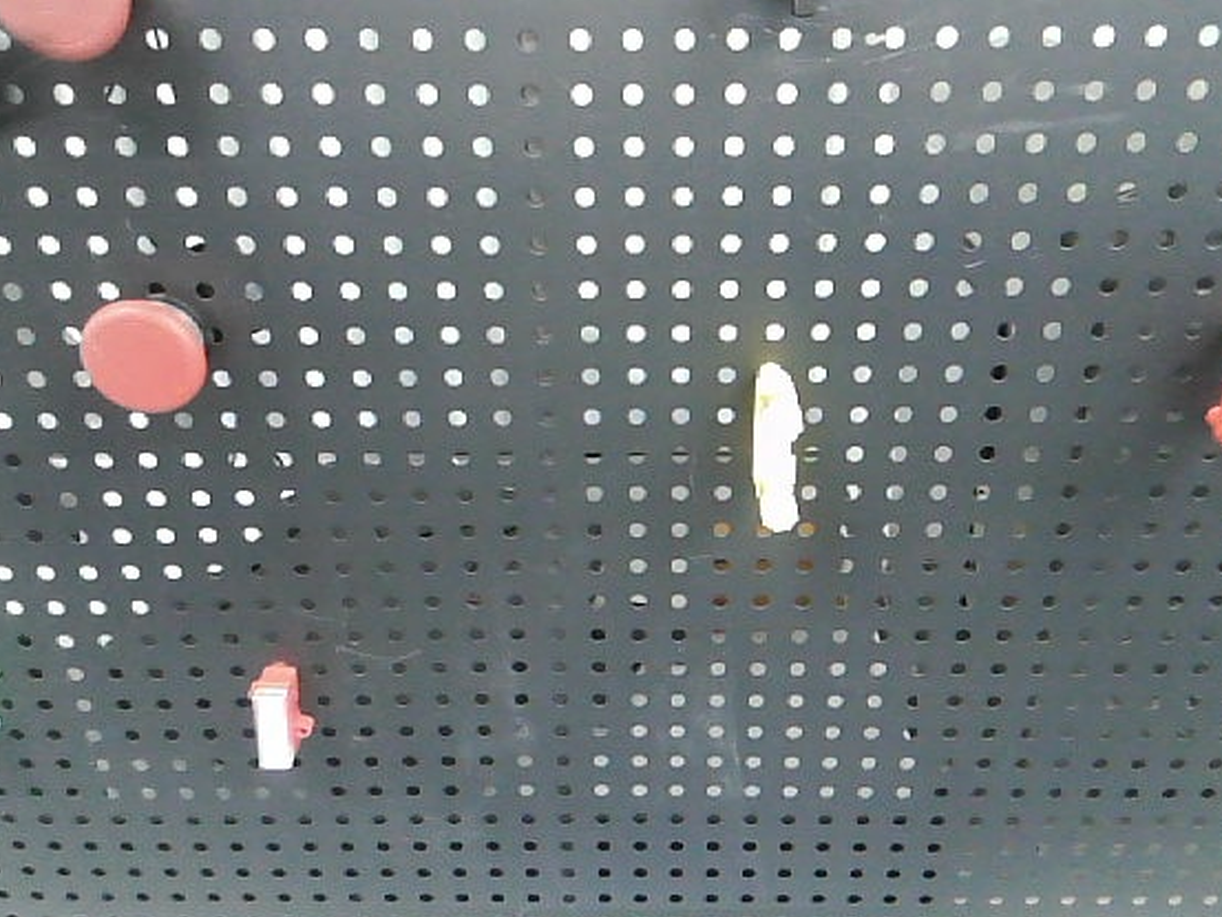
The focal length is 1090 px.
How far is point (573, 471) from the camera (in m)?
0.395
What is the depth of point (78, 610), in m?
0.419
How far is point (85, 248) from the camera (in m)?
0.357
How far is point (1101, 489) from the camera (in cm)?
40.0
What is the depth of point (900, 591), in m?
0.416
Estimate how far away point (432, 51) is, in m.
0.331
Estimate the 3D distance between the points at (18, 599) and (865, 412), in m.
0.326
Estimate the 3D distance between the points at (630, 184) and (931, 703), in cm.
24.0
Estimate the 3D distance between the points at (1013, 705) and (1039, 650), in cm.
2.8
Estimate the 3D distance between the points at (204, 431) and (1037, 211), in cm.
29.6
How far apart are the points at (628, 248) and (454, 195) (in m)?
0.059
